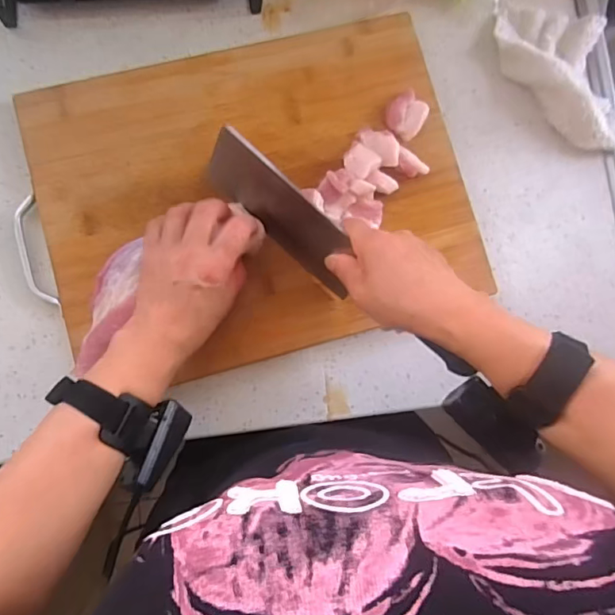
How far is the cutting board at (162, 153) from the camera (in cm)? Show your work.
Opposite edges: (46, 250), (452, 153)
Physical size ~ 39.8 cm
Size in pixels = sqrt((452 - 46)**2 + (250 - 153)**2) = 417 px
Focal length ~ 490 px
Distance = focal length * physical size / size in pixels = 490 * 39.8 / 417 = 46.8 cm
